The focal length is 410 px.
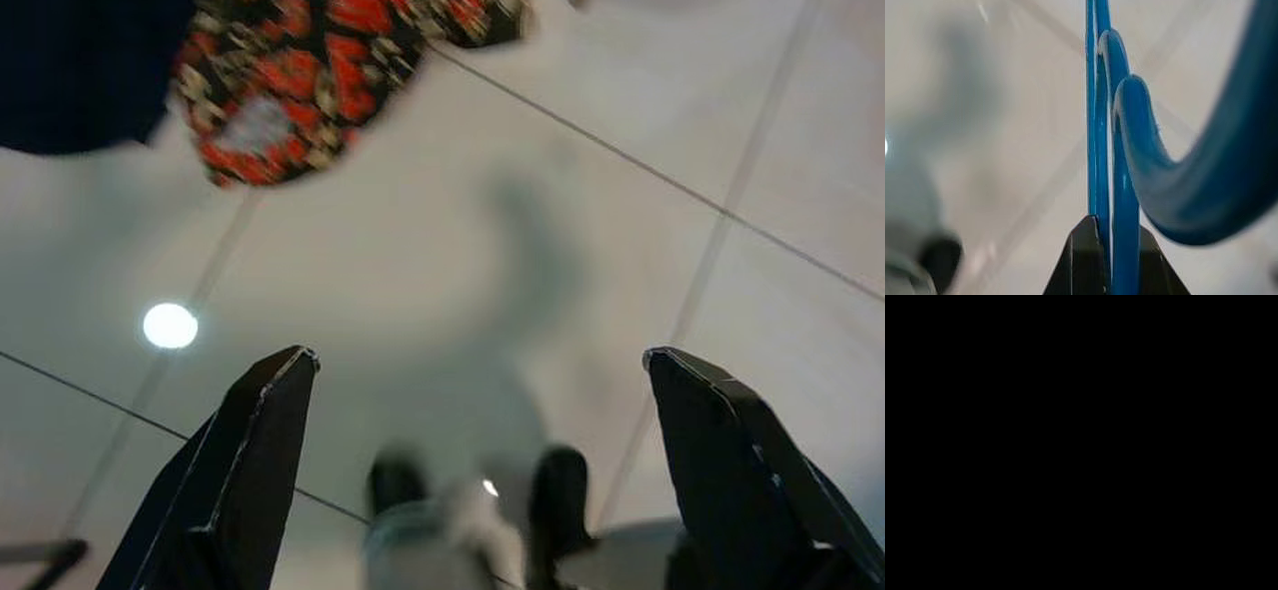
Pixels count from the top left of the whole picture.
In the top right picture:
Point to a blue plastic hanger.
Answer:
[1097, 131]

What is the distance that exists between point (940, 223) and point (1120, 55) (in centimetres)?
58.8

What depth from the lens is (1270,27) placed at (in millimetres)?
51

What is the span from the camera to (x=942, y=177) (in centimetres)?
63.0

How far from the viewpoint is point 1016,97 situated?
2.190ft

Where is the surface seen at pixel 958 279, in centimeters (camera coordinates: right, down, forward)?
(-19.1, 20.5, 61.1)

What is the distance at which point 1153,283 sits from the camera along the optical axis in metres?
0.07

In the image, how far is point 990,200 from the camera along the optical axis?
63.7 cm

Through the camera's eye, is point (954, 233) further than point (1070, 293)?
Yes

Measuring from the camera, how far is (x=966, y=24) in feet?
2.21

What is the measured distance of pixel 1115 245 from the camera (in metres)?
0.07

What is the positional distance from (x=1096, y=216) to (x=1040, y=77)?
1.977ft

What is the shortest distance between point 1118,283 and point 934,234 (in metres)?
0.60

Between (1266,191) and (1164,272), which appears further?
(1164,272)

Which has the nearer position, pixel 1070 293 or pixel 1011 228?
pixel 1070 293

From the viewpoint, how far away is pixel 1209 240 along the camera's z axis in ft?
0.20

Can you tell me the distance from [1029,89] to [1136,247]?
0.62m

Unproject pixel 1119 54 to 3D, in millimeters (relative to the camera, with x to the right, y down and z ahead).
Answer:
(8, -21, 93)
